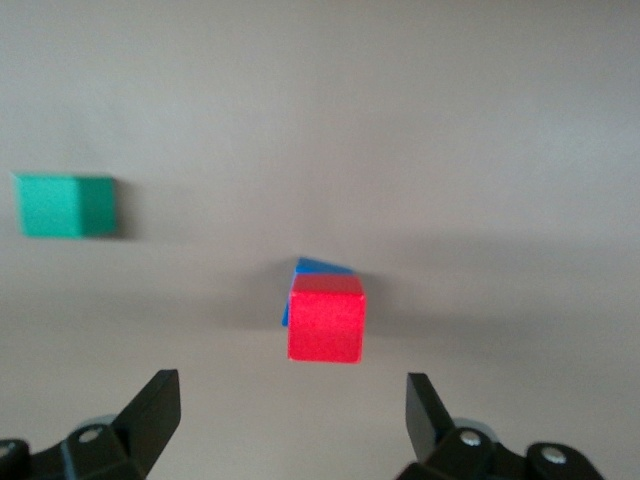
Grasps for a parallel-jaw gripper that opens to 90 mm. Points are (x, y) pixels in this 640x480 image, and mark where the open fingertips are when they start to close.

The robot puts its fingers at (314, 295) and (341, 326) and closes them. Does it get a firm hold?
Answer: No

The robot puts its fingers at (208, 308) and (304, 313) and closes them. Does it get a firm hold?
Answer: No

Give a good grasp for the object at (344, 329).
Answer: [[278, 311], [374, 315]]

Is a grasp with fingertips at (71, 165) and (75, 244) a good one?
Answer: Yes

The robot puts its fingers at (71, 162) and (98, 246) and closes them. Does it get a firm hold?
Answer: Yes

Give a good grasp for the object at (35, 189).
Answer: [[66, 150], [81, 258]]

